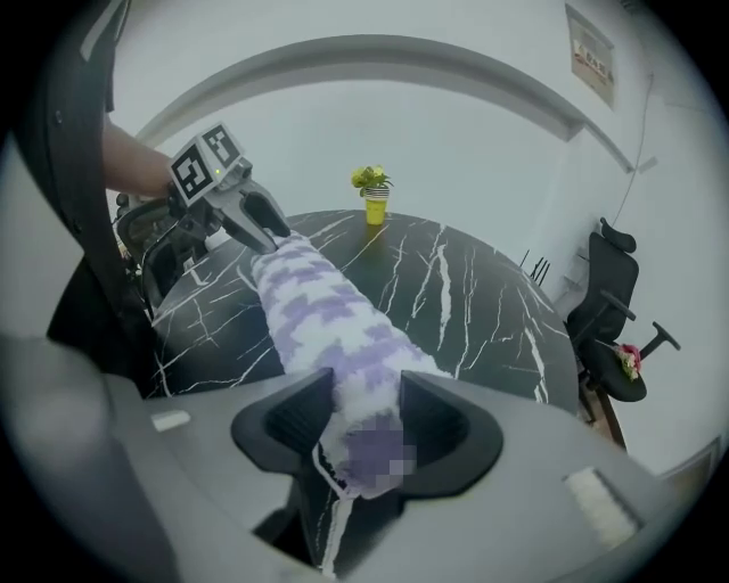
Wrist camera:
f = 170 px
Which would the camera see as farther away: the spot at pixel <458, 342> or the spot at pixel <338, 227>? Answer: The spot at pixel <338, 227>.
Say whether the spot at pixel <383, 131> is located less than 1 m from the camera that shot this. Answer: Yep.
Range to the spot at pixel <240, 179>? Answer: Roughly 0.186 m.
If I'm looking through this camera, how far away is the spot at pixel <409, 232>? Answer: Roughly 0.463 m.
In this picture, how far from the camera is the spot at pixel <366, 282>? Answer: Roughly 0.275 m.
